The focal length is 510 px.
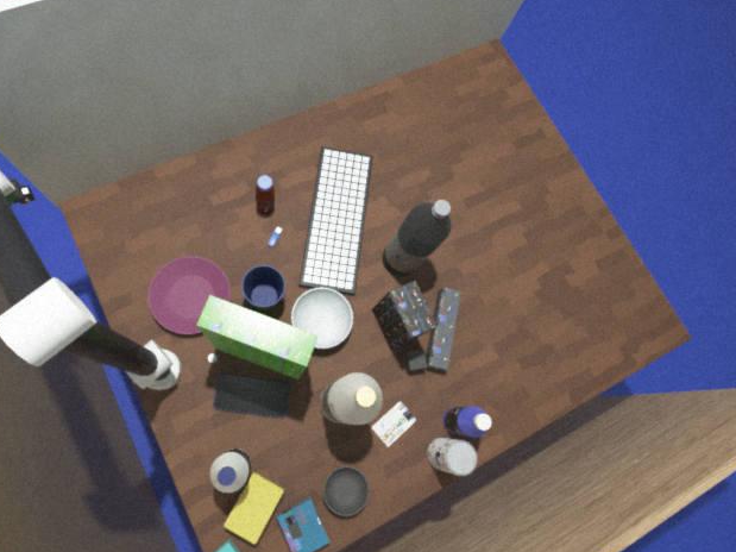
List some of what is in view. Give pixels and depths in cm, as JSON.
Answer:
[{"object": "plate", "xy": [186, 292], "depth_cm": 109.2}, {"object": "card", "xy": [394, 424], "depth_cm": 110.3}, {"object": "bottle", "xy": [231, 470], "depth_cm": 83.4}]

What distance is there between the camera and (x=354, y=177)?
1.23 metres

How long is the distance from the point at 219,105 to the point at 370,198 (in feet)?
1.33

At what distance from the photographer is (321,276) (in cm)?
114.8

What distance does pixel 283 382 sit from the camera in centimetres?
107.6

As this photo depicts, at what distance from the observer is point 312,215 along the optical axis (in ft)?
3.88

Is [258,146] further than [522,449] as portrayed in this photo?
No

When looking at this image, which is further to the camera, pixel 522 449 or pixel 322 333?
pixel 522 449

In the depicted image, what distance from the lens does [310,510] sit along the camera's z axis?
1000 millimetres

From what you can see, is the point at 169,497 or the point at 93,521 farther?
the point at 169,497

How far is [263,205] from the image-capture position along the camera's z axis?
1124 millimetres

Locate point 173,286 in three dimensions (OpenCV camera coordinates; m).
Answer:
(-0.431, 0.022, 1.090)

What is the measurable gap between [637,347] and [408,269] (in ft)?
1.98

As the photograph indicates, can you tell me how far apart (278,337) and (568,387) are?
28.97 inches

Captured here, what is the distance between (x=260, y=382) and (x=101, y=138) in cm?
59.3

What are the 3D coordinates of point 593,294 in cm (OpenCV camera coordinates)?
(55.2, 4.5, 127.8)

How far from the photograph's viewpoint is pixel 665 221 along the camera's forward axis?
2172mm

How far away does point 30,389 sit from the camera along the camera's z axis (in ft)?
3.34
